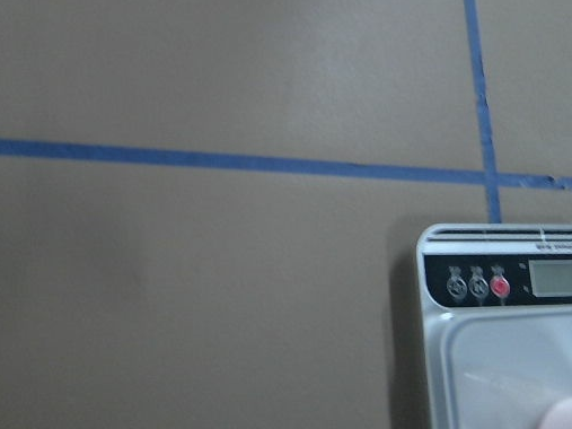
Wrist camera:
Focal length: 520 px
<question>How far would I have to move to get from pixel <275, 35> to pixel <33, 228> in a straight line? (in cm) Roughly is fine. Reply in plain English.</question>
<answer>Between pixel <275, 35> and pixel <33, 228>, the distance is 19 cm.</answer>
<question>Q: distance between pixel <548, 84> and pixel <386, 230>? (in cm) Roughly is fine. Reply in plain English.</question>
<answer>The distance of pixel <548, 84> from pixel <386, 230> is about 18 cm.</answer>
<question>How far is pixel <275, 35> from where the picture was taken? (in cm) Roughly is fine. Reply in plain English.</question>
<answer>Measured from the camera, pixel <275, 35> is 35 cm away.</answer>
